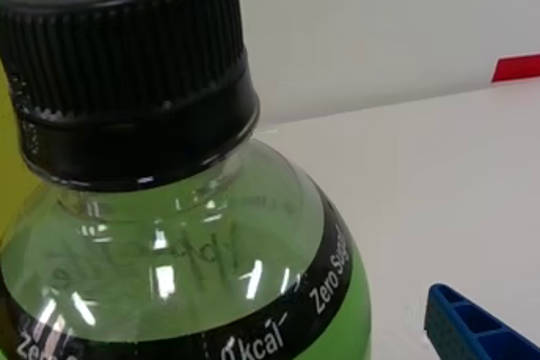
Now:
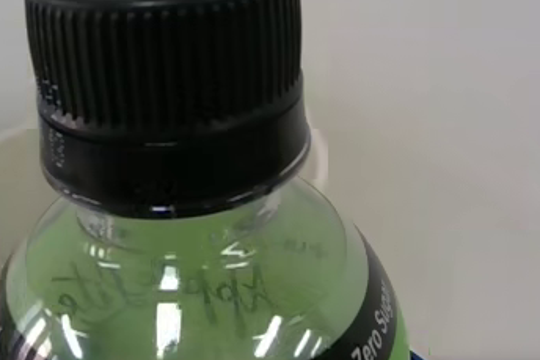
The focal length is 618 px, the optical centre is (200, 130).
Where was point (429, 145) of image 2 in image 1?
out of view
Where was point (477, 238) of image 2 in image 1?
out of view
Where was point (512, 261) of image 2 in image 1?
out of view
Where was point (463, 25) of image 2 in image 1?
out of view
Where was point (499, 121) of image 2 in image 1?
out of view
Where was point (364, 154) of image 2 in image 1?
out of view
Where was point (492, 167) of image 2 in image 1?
out of view
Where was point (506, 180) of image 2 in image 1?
out of view
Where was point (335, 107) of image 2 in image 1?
out of view
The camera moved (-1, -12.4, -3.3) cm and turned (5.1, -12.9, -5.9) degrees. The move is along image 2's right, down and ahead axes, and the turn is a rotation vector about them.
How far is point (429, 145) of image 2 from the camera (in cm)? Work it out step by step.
Same point in image 1: out of view, so can't triangulate
Depth by eye ~ 38.5 cm
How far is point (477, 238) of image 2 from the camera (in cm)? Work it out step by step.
Same point in image 1: out of view, so can't triangulate
Depth by eye ~ 40.9 cm
